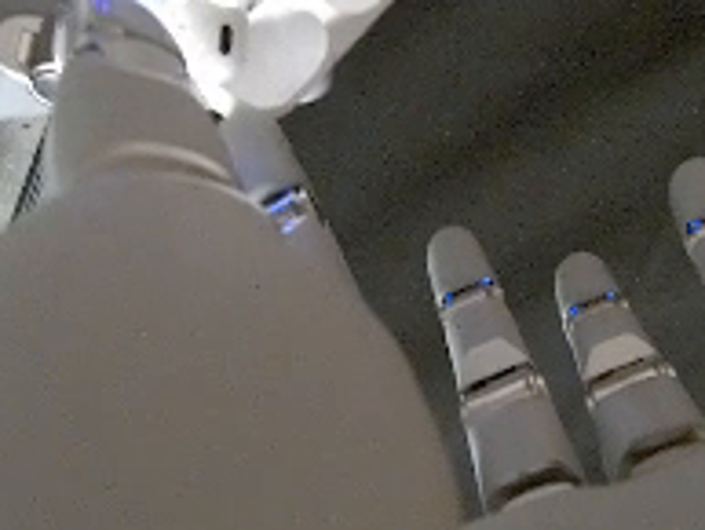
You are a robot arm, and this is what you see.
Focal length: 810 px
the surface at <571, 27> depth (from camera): 55.7 cm
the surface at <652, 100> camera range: 52.0 cm
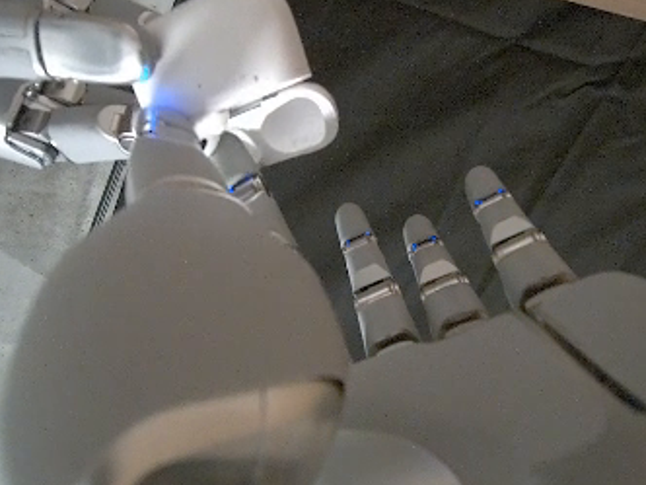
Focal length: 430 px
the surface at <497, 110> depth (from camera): 50.2 cm
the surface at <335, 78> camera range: 63.1 cm
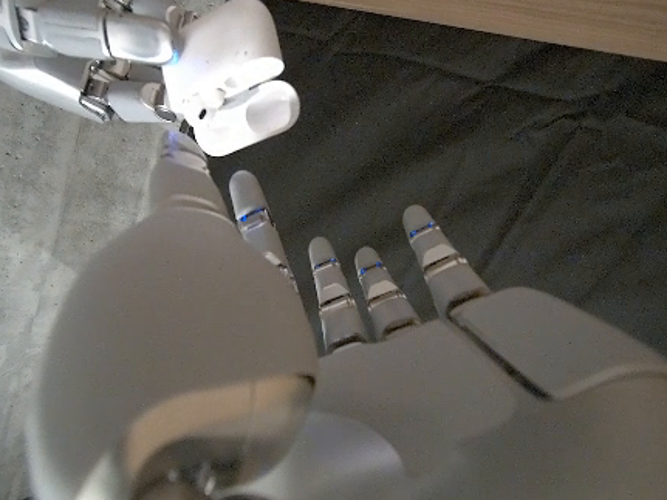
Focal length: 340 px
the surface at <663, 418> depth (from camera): 5.2 cm
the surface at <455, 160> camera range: 50.0 cm
